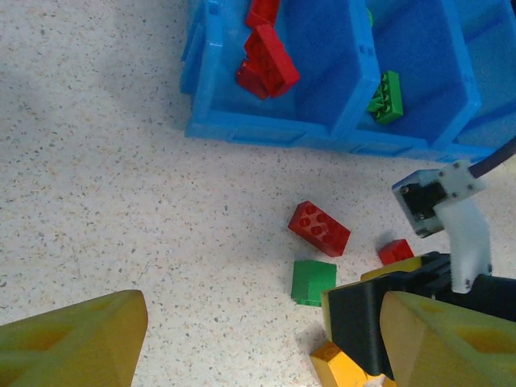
> how far left or right do the fingers have to go to be in line with the green brick near 314,277
A) left by 5.1 cm
B) right by 5.1 cm
B
> Robot, how far forward along the tool axis is the green brick near 314,277 from your fingertips?
A) 29.3 cm
B) 51.6 cm
C) 16.6 cm
C
> What is the remaining forward travel for the fingers to reach the red lego near 310,223?
A) 35.5 cm
B) 12.6 cm
C) 21.1 cm
D) 59.6 cm
C
> Please say whether the red lego near 310,223 lies to the right of the robot's hand.
A) Yes
B) No
A
